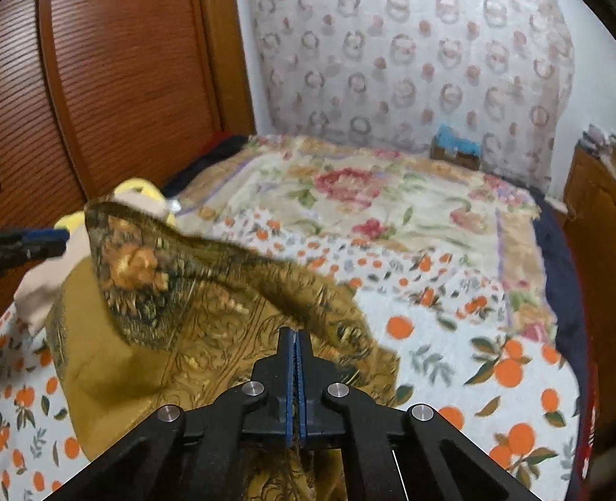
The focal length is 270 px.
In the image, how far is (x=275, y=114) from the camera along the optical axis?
2.020 meters

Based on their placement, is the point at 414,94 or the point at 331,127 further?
the point at 331,127

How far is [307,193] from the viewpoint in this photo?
0.924 metres

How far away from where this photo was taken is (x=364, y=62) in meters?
1.465

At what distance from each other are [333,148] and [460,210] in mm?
669

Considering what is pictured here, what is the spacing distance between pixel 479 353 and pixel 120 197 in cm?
50.1

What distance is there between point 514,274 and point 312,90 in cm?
178.3

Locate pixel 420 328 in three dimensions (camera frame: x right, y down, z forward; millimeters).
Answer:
(86, 57, 188)

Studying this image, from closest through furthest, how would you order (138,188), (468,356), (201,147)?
(468,356) < (138,188) < (201,147)

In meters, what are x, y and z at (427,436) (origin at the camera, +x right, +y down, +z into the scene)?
(0.032, 0.047, 0.053)

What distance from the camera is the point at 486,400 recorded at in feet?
0.441

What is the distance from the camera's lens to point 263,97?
1950 mm

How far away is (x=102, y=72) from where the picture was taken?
1.857 ft

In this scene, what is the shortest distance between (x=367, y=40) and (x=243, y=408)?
1.961 metres

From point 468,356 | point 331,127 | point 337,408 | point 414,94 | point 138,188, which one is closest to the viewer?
point 337,408

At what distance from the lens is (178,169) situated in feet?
3.384

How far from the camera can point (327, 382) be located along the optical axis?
0.270 feet

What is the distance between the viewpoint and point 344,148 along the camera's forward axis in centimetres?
122.1

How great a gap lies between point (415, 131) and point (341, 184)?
3.479 feet

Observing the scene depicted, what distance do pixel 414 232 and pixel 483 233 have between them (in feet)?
0.775

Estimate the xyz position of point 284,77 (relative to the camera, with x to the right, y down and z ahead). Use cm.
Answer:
(-15.6, -131.8, 176.7)

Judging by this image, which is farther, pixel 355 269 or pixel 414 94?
pixel 414 94

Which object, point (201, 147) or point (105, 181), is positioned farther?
point (201, 147)
